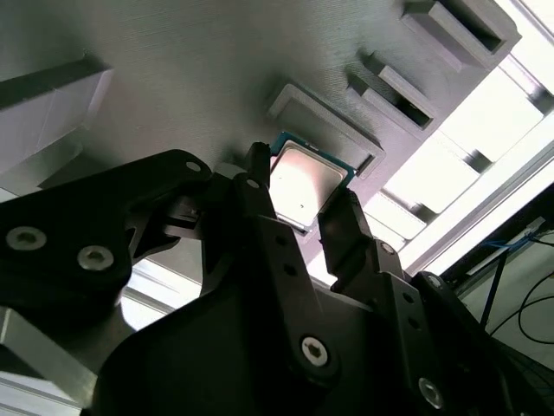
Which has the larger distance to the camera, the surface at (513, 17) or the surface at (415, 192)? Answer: surface at (415, 192)
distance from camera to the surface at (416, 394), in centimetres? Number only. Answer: 6.3
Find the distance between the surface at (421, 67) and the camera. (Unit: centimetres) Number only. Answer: 15.3
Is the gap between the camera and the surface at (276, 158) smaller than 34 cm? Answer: Yes
